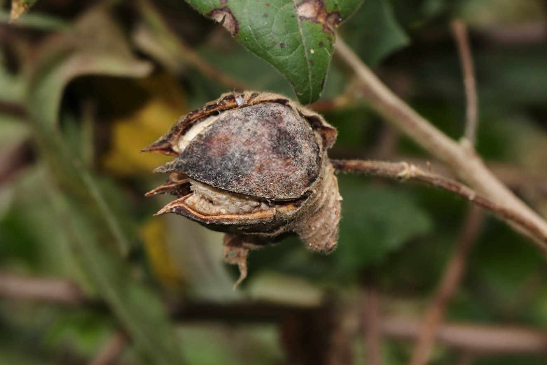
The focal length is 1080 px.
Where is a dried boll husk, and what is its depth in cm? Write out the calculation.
Pixel: (253, 172)
Edges: (162, 137), (340, 210)
Span in pixels = sqrt((340 - 162)**2 + (210 - 137)**2) = 192 px
Physical span ~ 3.8 cm
Distance from the camera = focal length * physical span / span in pixels = 1080 * 3.8 / 192 = 21.4 cm
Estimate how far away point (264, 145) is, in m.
0.21
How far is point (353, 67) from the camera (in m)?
0.27
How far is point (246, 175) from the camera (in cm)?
21.0
